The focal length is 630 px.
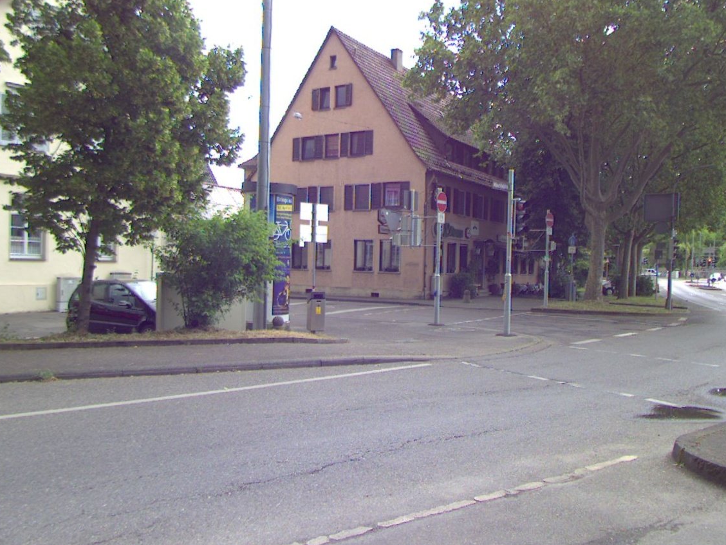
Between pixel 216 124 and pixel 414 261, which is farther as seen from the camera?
pixel 414 261

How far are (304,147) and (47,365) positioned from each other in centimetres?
2920

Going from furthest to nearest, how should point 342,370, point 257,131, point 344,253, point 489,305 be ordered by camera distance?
point 344,253
point 489,305
point 257,131
point 342,370

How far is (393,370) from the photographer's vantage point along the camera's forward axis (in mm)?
9460

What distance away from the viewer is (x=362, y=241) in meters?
37.0

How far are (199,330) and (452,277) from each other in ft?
81.6

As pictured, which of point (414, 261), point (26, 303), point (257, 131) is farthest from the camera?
point (414, 261)

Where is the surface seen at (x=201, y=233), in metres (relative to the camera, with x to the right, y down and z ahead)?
(-2.94, -0.68, 11.53)

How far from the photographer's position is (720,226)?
53.8 m

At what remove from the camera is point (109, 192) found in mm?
10508

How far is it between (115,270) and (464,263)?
784 inches

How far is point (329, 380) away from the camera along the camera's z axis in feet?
28.1

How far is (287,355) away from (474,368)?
2.90m

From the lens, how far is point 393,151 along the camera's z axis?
33.2 meters

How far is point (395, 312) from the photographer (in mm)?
22667

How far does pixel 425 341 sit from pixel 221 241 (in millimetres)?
4687

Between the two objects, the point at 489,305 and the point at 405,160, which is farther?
the point at 405,160

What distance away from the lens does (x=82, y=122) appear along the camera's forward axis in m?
11.1

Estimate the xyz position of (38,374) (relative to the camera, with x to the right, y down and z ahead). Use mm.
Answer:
(-4101, 1238, 7953)

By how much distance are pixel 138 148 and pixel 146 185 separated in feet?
1.99

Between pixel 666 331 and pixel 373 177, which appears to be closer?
pixel 666 331

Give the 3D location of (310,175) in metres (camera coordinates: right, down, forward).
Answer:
(-3.00, -5.33, 36.19)

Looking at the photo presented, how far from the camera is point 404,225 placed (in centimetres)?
2012
